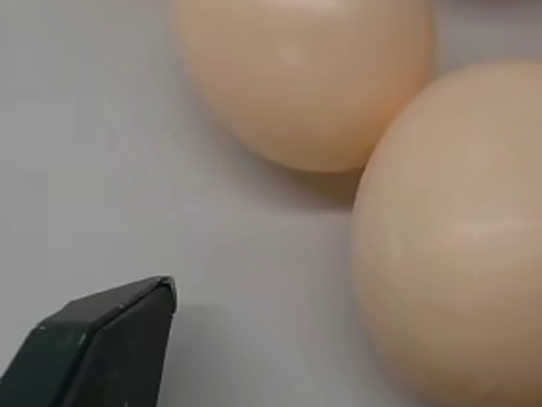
The point at (493, 175) is at a depth of 8.4 centimetres.
Measured in 3D, the distance from the point at (512, 259) to the point at (522, 299) is 0.5 centimetres.
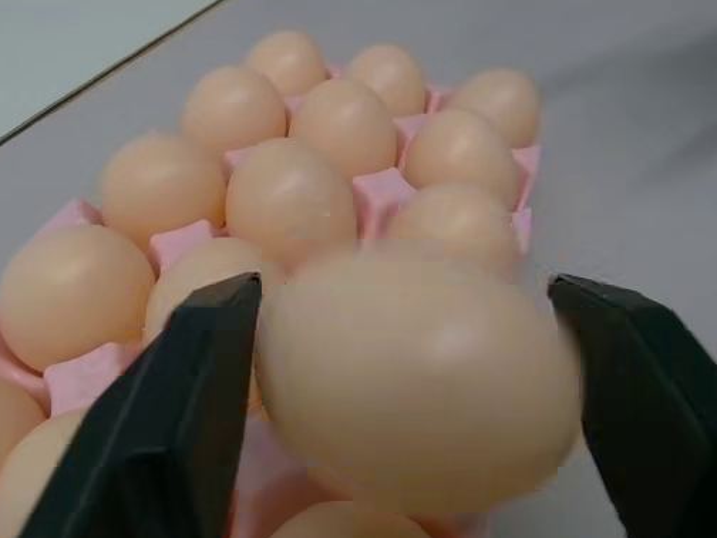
The point at (275, 320) is at a depth of 9.2 centimetres.
Measured in 3D, the distance from the point at (118, 56) to the point at (350, 431) is 28.5 centimetres.
